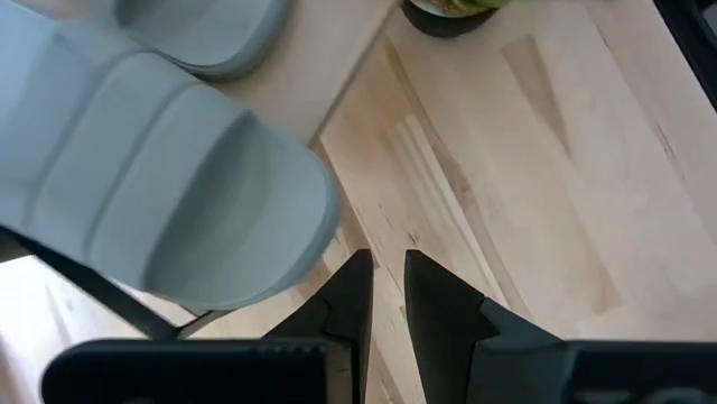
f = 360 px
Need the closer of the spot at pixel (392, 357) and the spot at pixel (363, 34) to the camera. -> the spot at pixel (363, 34)
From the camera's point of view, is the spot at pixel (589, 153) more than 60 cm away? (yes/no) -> no
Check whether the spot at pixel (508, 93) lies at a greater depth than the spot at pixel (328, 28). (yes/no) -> yes
